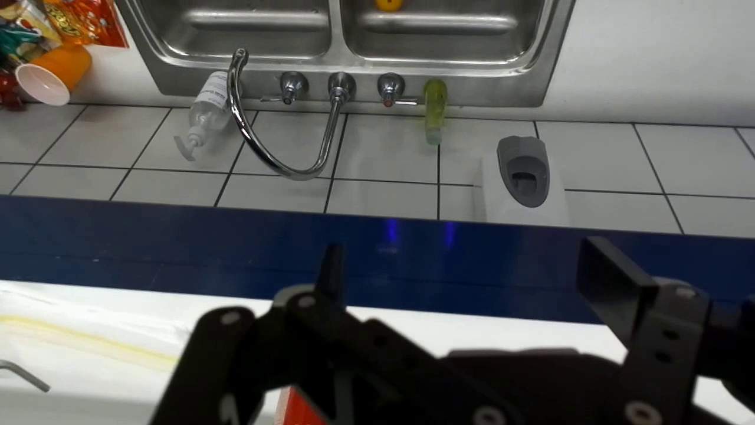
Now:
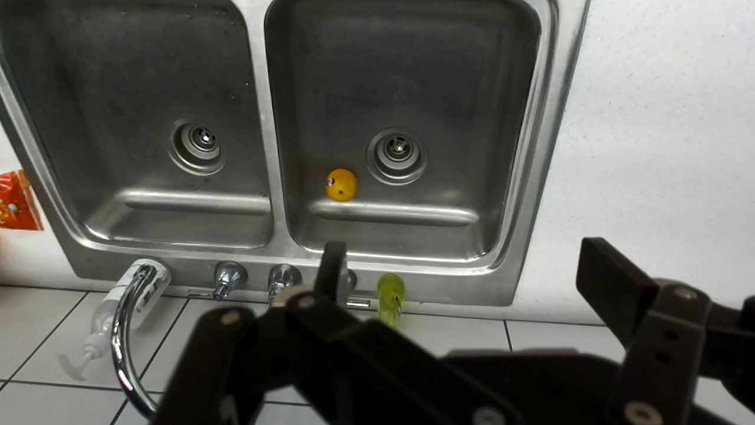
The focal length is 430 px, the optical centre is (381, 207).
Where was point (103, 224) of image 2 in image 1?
[178, 41]
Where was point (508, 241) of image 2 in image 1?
[543, 41]
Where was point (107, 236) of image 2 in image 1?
[184, 52]
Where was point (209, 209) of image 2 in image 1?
[267, 27]
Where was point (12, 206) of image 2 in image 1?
[102, 21]
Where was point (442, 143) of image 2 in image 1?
out of view
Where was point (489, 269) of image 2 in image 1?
[525, 69]
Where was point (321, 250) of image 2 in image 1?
[372, 57]
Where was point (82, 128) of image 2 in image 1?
out of view
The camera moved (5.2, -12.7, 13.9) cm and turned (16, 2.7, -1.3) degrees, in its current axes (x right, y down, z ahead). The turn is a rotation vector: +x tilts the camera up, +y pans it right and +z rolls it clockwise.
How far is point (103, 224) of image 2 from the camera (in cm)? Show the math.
In image 1: (178, 41)
Lens distortion: small
With the camera's turn undone = (178, 41) rotated by (-16, -2.7, 1.3) degrees = (169, 162)
Disparity in x = 169 - 103 = 66 px
Pixels from centre = 169 - 381 = -212 px
Depth = (focal length * move right - pixels from centre * move ahead) / disparity = (430 * 5.2 - (-212) * 13.9) / 66 = (2236 - (-2946.8)) / 66 = 5182.8 / 66 = 78.5 cm
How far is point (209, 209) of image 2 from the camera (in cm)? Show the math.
In image 1: (267, 27)
Lens distortion: small
With the camera's turn undone = (267, 27) rotated by (-16, -2.7, 1.3) degrees = (257, 152)
Disparity in y = 152 - 209 = -57 px
Pixels from centre = 152 - 207 = -55 px
Depth = (focal length * move down - pixels from centre * move ahead) / disparity = (430 * (-12.7) - (-55) * 13.9) / (-57) = (-5461 - (-764.5)) / (-57) = -4696.5 / (-57) = 82.4 cm
